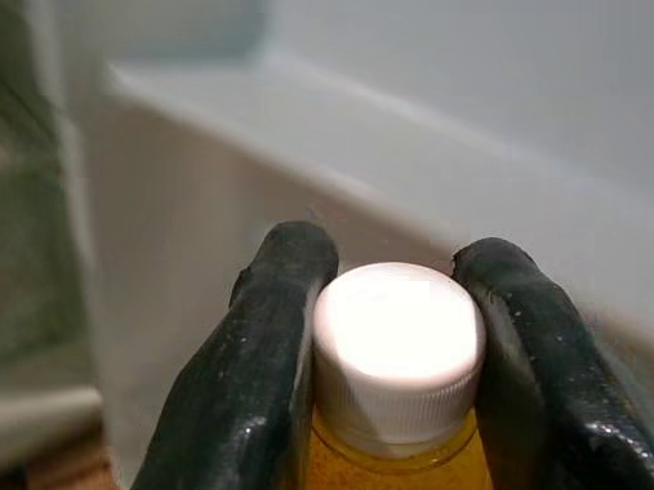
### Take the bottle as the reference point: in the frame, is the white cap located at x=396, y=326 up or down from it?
Up.

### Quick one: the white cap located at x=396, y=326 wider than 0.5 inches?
Yes.

